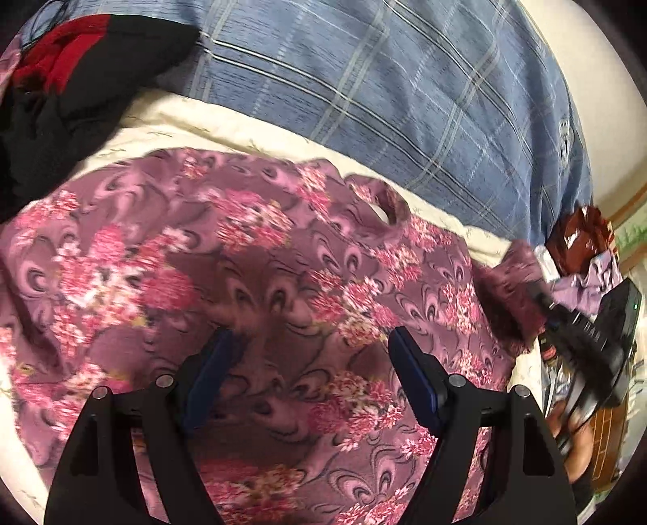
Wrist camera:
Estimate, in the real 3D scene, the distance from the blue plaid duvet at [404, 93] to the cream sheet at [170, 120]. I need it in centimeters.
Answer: Approx. 23.7 centimeters.
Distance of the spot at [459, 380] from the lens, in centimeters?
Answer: Approx. 7.0 centimeters.
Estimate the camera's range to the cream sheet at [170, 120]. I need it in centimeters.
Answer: Approx. 17.1 centimeters.
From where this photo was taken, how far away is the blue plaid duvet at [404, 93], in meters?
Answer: Approx. 0.207 meters.
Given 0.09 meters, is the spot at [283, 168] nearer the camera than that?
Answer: No.
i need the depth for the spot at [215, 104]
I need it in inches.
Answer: Approx. 7.3 inches.
